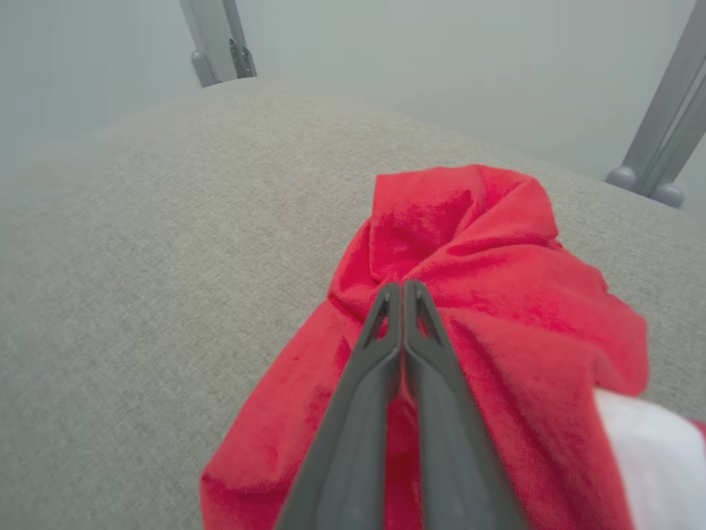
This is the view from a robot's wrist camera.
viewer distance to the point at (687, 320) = 18cm
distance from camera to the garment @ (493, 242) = 13cm
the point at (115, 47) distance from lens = 84cm
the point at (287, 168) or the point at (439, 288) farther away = the point at (287, 168)
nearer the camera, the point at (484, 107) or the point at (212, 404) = the point at (212, 404)
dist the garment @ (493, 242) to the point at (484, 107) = 58cm
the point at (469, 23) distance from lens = 55cm
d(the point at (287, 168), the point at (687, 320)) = 30cm
